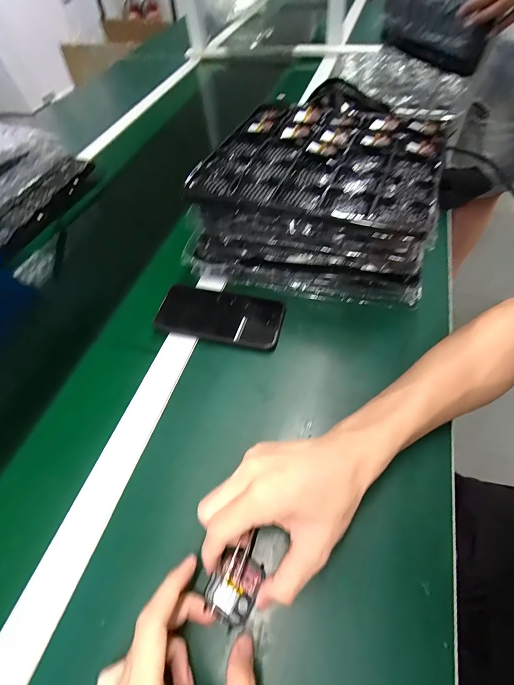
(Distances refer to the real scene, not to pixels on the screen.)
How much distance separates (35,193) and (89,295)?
244 millimetres

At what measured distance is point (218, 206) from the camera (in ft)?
1.251

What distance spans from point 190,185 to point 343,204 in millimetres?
193

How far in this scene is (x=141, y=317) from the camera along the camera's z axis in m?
0.480

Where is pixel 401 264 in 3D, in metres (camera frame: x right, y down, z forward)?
(0.159, -0.086, 0.356)

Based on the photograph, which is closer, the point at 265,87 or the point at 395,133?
the point at 395,133

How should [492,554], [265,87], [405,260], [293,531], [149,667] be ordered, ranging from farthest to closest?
[265,87] > [492,554] > [405,260] > [293,531] > [149,667]

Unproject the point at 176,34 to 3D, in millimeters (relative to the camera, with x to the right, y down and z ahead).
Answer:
(-262, -1002, 1048)

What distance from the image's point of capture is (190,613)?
0.245 m

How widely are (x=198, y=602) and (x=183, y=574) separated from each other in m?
0.032

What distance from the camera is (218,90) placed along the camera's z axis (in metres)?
1.183

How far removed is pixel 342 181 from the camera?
1.249 ft

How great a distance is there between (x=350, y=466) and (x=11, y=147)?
741 millimetres

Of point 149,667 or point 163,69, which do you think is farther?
point 163,69

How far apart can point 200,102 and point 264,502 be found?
1.469 metres

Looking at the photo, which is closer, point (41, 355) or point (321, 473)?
point (321, 473)

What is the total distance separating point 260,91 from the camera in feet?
3.689

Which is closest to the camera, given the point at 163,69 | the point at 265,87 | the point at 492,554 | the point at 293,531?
the point at 293,531

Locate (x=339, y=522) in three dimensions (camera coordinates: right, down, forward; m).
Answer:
(0.062, 0.135, 0.242)

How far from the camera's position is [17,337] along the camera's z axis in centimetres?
55.4

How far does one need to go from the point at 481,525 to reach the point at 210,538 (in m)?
0.379

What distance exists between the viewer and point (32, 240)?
588 mm

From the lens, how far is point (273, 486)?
0.243m
